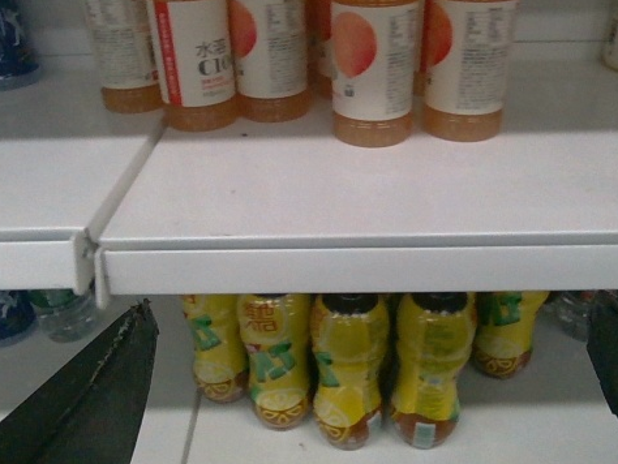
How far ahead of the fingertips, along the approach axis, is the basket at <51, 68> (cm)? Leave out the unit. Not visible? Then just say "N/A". N/A
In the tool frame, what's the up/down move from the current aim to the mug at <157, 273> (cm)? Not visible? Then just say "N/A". N/A
Give the pixel coordinates of any yellow tea bottles. Not visible? Then just say "N/A". <350, 373>
